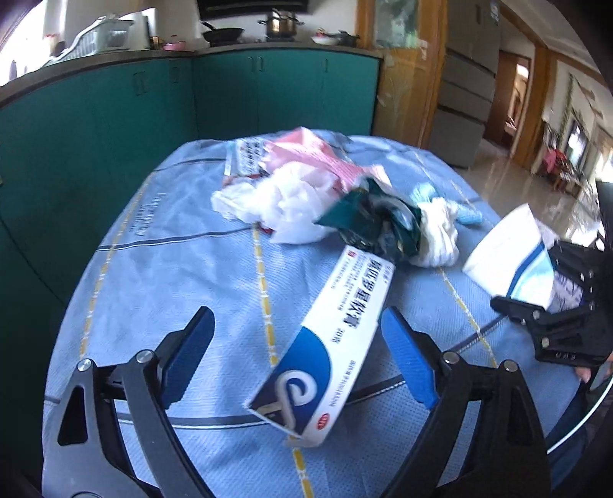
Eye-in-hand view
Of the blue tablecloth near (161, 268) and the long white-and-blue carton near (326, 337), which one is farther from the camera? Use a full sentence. Out of the long white-and-blue carton near (326, 337) and the blue tablecloth near (161, 268), the one further from the camera is the blue tablecloth.
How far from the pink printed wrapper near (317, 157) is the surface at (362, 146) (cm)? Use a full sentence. Taking depth into account, the surface at (362, 146) and the pink printed wrapper near (317, 157) are 26.0 cm apart.
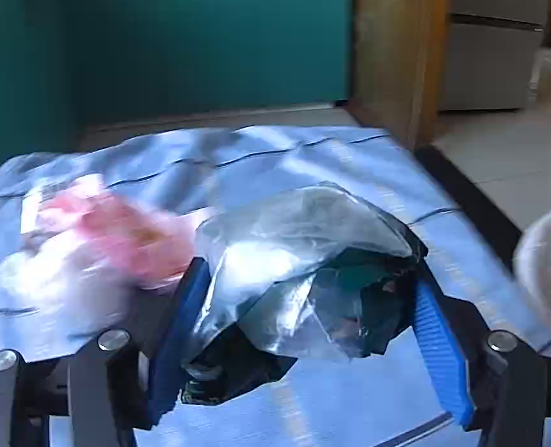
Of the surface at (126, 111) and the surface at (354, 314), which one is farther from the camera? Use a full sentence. Out of the surface at (354, 314) and the surface at (126, 111), the one further from the camera is the surface at (126, 111).
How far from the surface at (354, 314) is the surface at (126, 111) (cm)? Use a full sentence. Taking depth into account, the surface at (126, 111) and the surface at (354, 314) are 176.5 cm apart.
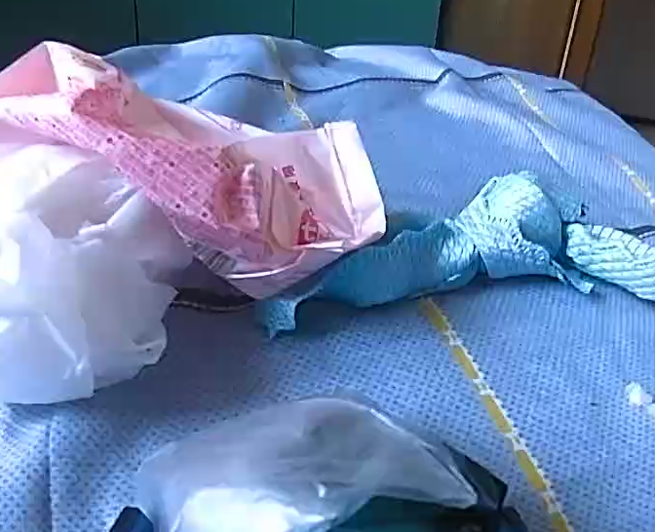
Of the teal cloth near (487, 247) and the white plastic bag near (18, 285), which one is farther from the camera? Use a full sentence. Out of the white plastic bag near (18, 285) and the teal cloth near (487, 247), the one further from the camera is the teal cloth.
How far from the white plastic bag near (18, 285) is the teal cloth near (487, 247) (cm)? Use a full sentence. Taking depth into account, the teal cloth near (487, 247) and the white plastic bag near (18, 285) are 14.0 cm apart.
